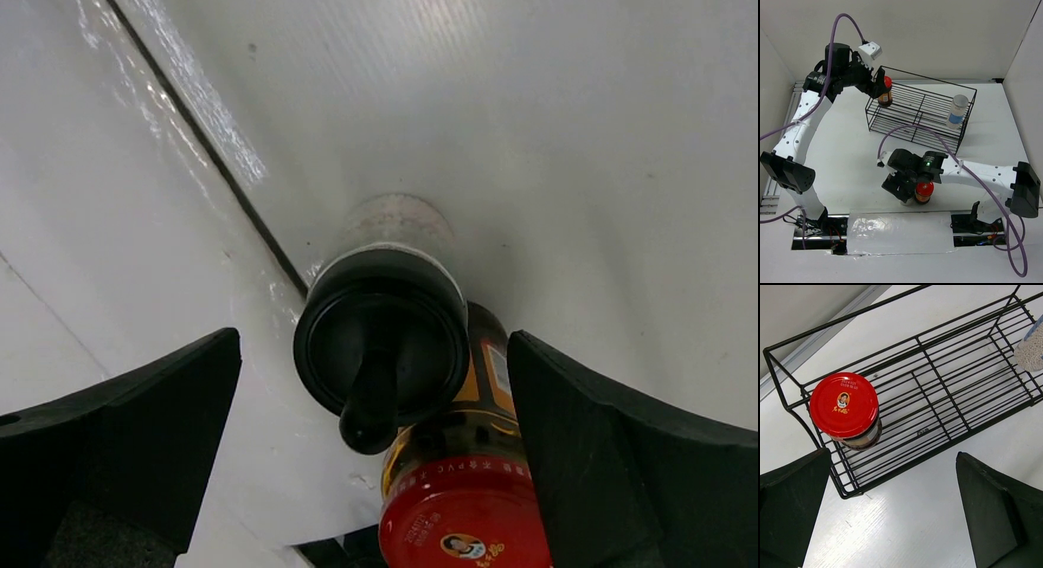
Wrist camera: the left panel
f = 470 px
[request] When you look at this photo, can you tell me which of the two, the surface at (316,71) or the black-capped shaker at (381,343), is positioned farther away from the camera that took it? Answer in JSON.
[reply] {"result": "surface at (316,71)"}
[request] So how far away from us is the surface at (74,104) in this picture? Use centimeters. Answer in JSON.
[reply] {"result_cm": 23.4}
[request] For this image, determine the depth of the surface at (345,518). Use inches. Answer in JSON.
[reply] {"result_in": 13.3}
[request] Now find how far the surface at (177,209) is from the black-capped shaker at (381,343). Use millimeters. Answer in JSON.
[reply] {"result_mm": 161}
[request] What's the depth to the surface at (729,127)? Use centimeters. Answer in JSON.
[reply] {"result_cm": 22.1}
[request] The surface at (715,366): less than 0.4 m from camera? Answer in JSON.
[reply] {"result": true}
